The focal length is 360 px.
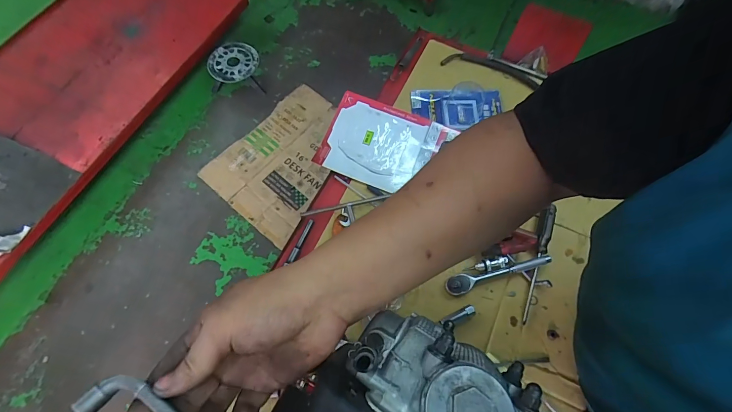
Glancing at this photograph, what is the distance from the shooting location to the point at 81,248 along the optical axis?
1.37m

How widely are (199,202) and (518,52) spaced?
126.0cm

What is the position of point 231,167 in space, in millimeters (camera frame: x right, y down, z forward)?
(-570, -161, 1510)

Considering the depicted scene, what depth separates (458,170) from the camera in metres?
0.29

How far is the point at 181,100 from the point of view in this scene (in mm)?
1615

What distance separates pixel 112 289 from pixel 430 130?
4.287 feet

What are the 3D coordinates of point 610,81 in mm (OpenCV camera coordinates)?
(206, -105, 301)

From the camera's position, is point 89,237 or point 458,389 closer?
point 458,389

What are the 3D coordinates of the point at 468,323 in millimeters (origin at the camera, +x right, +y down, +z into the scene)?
(181, 209, 634)

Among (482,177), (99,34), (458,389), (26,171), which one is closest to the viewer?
(458,389)

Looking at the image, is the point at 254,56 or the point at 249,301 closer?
the point at 249,301

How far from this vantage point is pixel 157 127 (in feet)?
5.20

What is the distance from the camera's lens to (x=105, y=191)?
1456 mm

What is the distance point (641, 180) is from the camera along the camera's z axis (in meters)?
0.29

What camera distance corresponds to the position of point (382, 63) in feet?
5.64

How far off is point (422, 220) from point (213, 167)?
1.41 meters

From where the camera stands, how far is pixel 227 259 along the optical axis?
1.36m

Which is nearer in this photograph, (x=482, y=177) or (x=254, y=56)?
(x=482, y=177)

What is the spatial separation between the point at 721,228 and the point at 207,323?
316 millimetres

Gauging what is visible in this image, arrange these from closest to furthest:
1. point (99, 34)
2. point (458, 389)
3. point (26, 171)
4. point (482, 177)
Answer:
point (458, 389) → point (482, 177) → point (26, 171) → point (99, 34)

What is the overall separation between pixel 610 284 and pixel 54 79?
1.98 meters

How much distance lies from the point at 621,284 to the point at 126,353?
1498 millimetres

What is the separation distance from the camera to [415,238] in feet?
0.90
